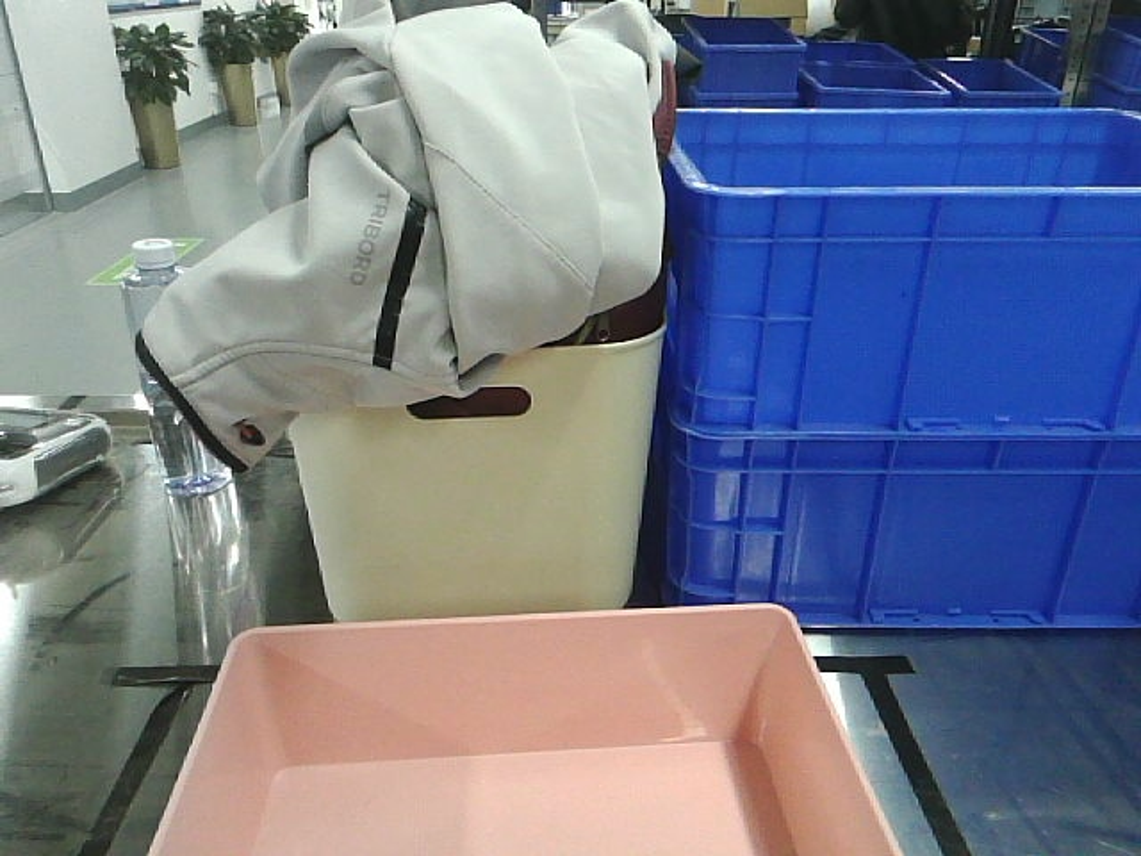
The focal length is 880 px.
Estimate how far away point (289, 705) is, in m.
0.523
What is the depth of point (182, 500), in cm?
81.4
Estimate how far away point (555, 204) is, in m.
0.438
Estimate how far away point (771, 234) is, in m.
0.519
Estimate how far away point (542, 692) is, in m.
0.530
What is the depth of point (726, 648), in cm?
52.4
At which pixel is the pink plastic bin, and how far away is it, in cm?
(724, 710), 54.4 cm
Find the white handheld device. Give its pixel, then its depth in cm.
(38, 452), 78.8 cm
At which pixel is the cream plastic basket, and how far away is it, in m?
(546, 507), 0.586 m
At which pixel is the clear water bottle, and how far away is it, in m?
(154, 270), 0.743 m
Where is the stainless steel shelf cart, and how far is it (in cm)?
(111, 589), 70.1 cm
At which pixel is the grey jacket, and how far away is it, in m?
(450, 191), 0.411 m
